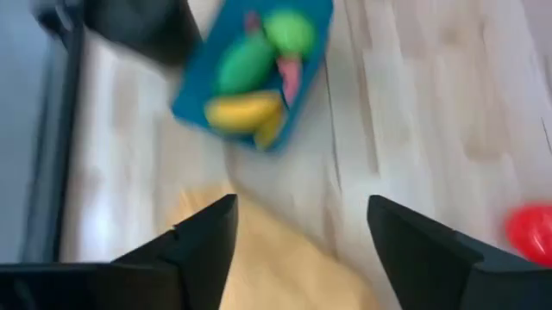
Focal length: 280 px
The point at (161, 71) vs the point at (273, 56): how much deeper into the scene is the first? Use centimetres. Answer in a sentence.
The additional distance from the camera to the point at (161, 71), beyond the point at (273, 56), is 8 cm.
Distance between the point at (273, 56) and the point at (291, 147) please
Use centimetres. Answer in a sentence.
Going straight from the point at (273, 56) to the point at (291, 147) covers 12 cm.
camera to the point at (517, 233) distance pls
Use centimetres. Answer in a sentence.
In camera coordinates, the point at (517, 233) has a depth of 27 cm.
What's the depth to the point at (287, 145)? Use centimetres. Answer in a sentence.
The distance from the camera to the point at (287, 145) is 36 cm.
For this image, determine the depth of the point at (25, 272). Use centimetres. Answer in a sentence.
The z-distance from the camera to the point at (25, 272) is 3 cm.
